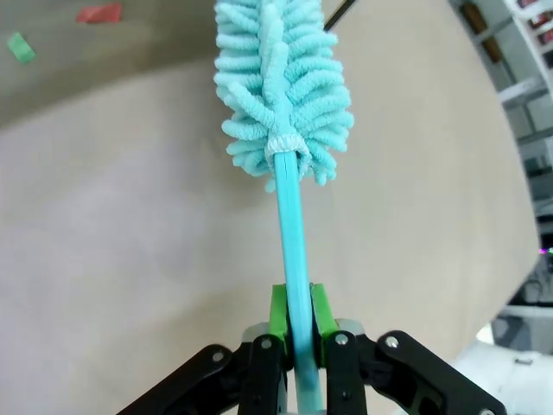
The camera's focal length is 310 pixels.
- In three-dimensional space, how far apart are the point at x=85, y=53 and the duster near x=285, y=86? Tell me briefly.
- roughly 224 mm
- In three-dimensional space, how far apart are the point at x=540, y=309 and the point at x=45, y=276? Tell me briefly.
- roughly 2280 mm
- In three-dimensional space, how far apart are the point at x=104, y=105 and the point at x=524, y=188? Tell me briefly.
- roughly 643 mm
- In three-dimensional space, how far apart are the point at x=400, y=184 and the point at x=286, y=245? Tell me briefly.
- roughly 242 mm
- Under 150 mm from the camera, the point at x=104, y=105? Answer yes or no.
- no
